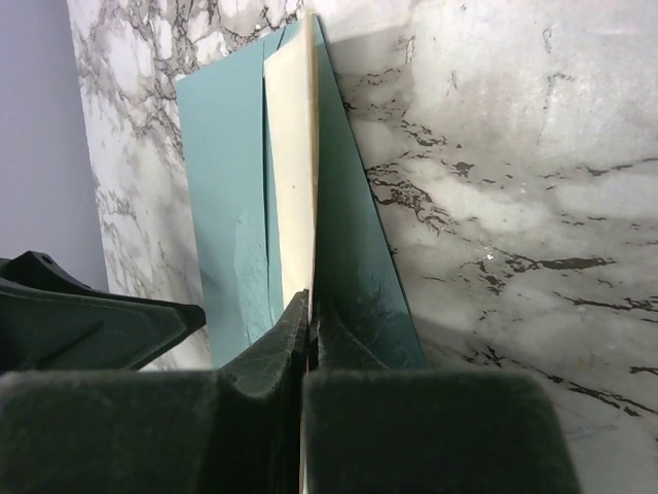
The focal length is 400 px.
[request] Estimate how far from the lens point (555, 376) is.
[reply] About 3.5 inches from the camera.
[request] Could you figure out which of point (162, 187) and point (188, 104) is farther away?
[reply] The farther one is point (162, 187).
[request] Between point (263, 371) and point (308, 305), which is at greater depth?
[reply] Looks like point (308, 305).
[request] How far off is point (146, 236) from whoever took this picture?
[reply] The depth is 13.4 inches.
